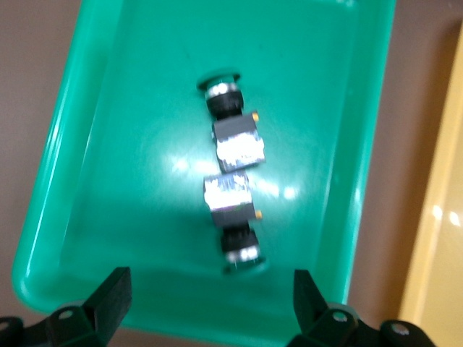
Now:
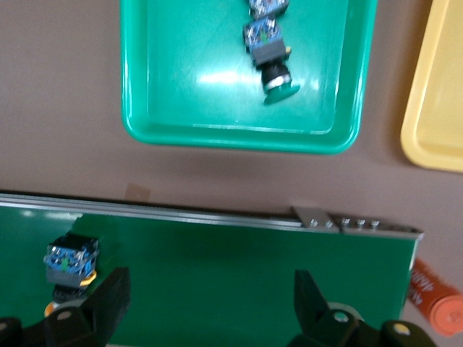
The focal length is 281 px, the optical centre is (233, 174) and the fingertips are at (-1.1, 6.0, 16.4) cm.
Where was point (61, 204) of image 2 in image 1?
out of view
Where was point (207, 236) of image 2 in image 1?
out of view
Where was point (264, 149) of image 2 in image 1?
[212, 340]
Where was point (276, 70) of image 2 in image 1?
[241, 239]
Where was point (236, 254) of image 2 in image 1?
out of view
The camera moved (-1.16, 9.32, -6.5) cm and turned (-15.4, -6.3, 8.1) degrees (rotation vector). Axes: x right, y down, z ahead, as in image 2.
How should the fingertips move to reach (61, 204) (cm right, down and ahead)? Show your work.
Match in image 1: out of view, so can't triangulate
Depth by eye ~ 27.8 cm
Right of the camera ~ -17.2 cm
Down from the camera ~ 3.0 cm
From the fingertips = (right, down, depth) - fingertips = (-17.2, 3.0, 27.8) - (-1.1, 6.0, 16.4) = (-16.1, -3.0, 11.4) cm
Would the fingertips close on that exact spot? no
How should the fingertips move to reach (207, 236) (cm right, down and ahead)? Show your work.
Match in image 1: out of view, so can't triangulate
Depth by eye ~ 26.9 cm
Right of the camera = (x - centre x) * depth / focal length = (207 - 233) * 26.9 / 281 = -2.5 cm
Down from the camera = (y - centre y) * depth / focal length = (236 - 174) * 26.9 / 281 = 5.9 cm
From the fingertips = (right, down, depth) - fingertips = (-2.5, 5.9, 26.9) - (-1.1, 6.0, 16.4) = (-1.4, -0.1, 10.5) cm
Would the fingertips close on that exact spot? no
